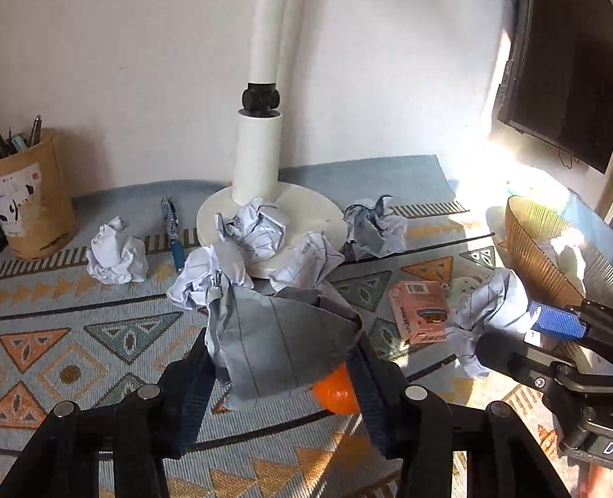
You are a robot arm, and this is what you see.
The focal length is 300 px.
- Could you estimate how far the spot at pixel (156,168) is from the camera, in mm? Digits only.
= 323
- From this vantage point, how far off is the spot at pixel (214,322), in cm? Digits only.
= 10.0
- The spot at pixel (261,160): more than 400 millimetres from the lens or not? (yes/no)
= No.
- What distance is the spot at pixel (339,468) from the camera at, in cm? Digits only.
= 14.7
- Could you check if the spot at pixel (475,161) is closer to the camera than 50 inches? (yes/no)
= Yes.
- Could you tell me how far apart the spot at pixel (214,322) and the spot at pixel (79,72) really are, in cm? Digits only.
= 31.7
